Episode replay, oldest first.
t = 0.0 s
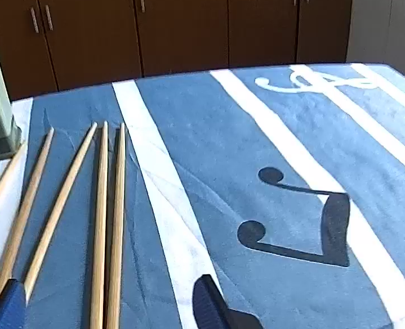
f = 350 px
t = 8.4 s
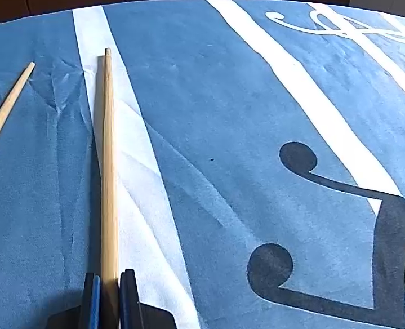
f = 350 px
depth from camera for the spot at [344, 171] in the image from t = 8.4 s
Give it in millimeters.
approx. 185 millimetres
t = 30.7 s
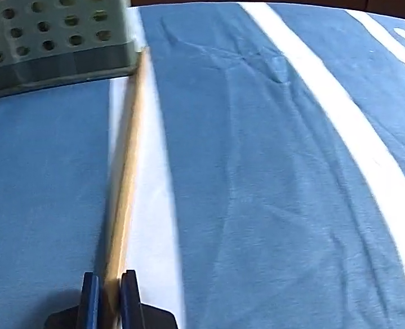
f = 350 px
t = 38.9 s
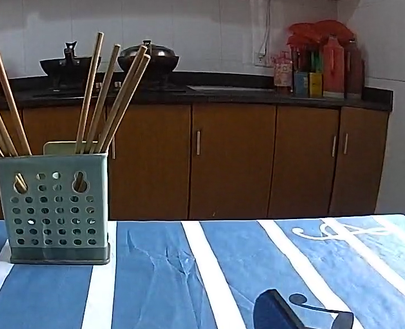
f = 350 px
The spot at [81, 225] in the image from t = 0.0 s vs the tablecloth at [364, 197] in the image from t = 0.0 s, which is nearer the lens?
the spot at [81, 225] in the image from t = 0.0 s
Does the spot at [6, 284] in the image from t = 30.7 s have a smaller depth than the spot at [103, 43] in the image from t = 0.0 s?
yes
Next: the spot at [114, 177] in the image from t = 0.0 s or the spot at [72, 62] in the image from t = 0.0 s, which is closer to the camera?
the spot at [114, 177] in the image from t = 0.0 s
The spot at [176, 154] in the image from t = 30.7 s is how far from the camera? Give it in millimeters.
approx. 177 millimetres
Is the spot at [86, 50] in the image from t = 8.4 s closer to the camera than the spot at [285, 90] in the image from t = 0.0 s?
yes
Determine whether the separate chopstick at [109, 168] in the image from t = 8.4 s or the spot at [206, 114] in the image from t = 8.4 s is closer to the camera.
the separate chopstick at [109, 168] in the image from t = 8.4 s
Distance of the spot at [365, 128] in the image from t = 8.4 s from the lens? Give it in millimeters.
approx. 217 millimetres
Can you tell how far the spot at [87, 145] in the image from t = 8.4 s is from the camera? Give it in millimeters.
approx. 174 millimetres
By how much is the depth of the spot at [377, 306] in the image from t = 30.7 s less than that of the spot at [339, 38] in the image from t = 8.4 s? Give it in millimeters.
188 millimetres
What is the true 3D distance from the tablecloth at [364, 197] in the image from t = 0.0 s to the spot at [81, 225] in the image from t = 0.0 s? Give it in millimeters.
approx. 233 millimetres
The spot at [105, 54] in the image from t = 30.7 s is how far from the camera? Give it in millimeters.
approx. 216 millimetres
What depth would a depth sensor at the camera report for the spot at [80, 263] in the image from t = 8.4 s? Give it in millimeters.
approx. 129 millimetres
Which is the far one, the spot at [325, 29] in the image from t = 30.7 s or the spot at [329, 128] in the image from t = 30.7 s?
the spot at [325, 29] in the image from t = 30.7 s
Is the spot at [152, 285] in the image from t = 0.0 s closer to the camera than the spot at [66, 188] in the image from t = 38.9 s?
yes
